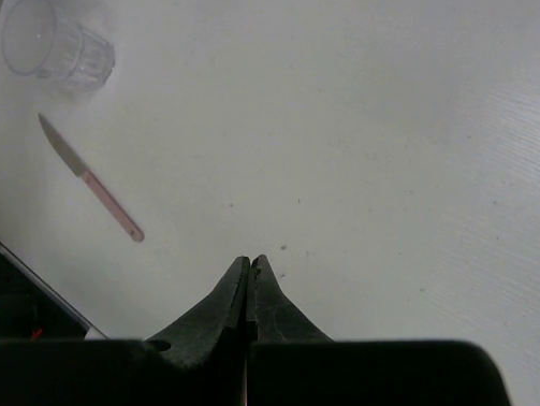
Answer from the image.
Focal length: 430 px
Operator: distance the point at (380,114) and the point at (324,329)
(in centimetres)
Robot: 19.8 centimetres.
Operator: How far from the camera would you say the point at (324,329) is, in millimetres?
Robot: 386 millimetres.
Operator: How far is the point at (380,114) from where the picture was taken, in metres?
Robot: 0.369 metres.
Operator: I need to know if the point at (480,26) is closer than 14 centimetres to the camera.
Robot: Nope.
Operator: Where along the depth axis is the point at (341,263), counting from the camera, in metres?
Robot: 0.381 metres.
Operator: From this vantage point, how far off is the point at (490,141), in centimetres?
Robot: 33.3 centimetres.
